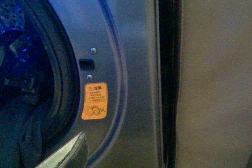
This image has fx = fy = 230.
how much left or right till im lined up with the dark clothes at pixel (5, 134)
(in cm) About 24.8 cm to the left.
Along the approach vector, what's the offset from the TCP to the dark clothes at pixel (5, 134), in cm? About 19.3 cm along the axis.
